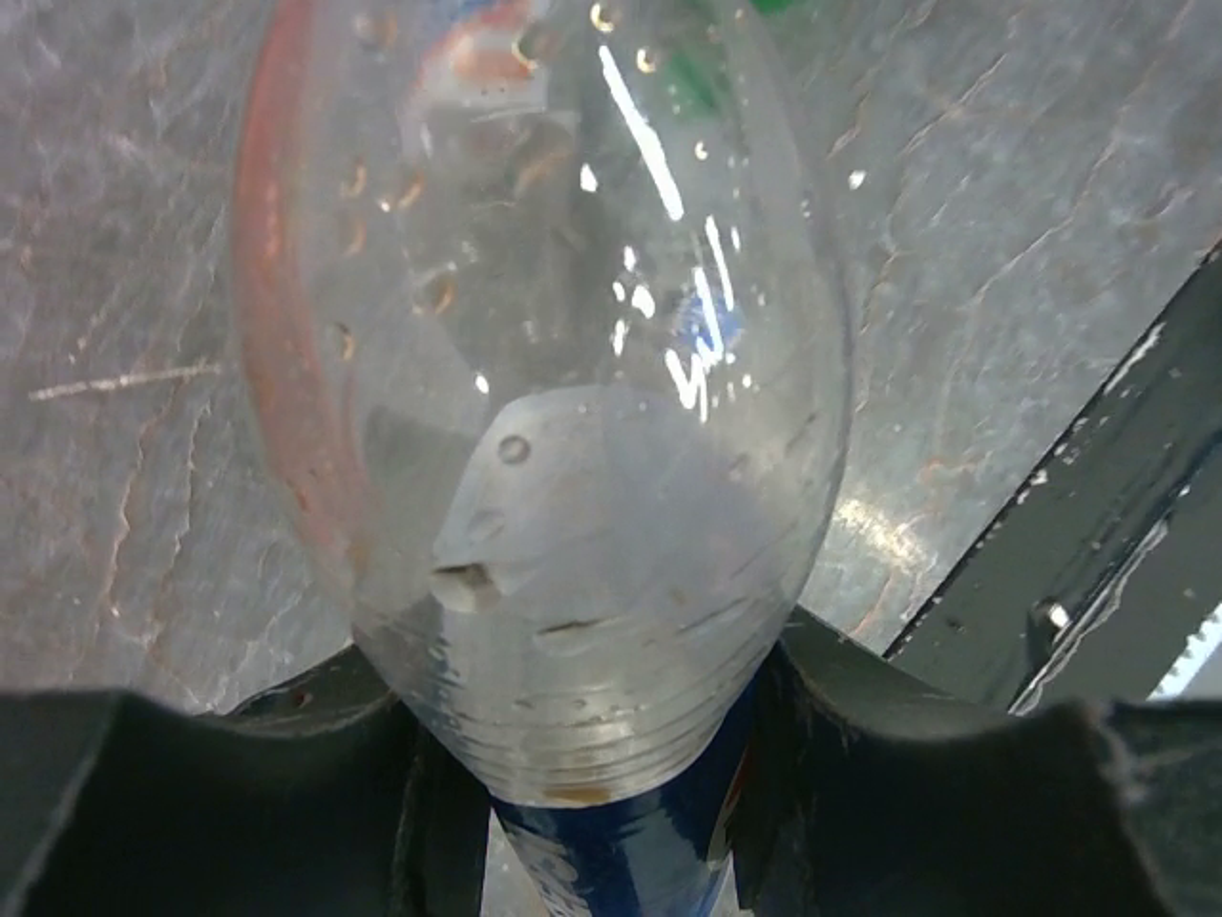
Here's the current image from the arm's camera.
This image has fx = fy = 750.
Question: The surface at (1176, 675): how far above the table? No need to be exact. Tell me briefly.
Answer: It's 0.00 meters up.

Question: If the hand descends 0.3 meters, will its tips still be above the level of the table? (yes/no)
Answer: No.

